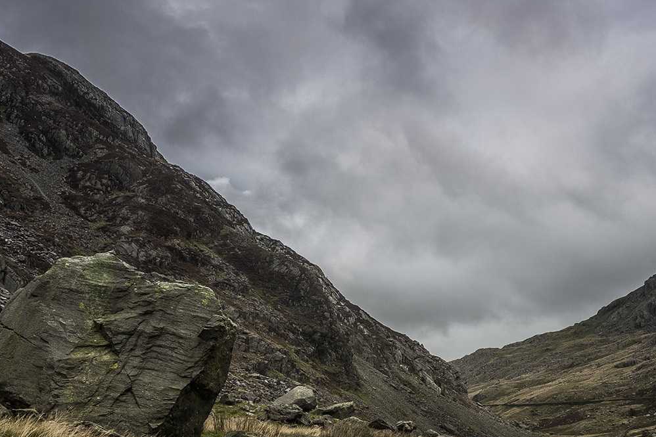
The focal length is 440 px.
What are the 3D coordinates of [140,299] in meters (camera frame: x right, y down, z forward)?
(-5.28, 2.42, 13.15)

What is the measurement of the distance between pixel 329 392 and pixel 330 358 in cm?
1523

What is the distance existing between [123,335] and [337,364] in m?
66.5

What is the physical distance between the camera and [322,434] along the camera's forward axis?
17.1 m

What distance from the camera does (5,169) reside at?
8067cm

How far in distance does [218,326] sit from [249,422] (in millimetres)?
7069

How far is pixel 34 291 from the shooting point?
13002 millimetres

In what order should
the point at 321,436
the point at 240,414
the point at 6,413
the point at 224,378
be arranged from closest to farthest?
the point at 6,413 < the point at 224,378 < the point at 321,436 < the point at 240,414

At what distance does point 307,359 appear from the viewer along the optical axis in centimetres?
7106

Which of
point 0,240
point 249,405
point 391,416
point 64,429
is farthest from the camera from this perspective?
point 391,416

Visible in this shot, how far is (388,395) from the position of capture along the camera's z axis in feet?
249

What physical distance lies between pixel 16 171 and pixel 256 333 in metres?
52.8

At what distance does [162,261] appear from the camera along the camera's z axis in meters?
72.3

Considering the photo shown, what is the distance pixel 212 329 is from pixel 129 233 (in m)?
70.9

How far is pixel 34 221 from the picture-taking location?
6845 centimetres

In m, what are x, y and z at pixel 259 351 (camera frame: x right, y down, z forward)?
(-9.01, 18.58, 59.74)

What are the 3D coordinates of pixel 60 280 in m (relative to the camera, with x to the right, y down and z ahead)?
(-7.30, 1.84, 13.03)

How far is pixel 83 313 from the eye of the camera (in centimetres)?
1255

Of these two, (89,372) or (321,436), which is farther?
(321,436)

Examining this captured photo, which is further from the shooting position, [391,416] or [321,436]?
[391,416]

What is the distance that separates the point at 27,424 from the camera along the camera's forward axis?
8.71 meters

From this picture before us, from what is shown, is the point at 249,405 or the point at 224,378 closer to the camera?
the point at 224,378

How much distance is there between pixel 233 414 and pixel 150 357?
1293 cm
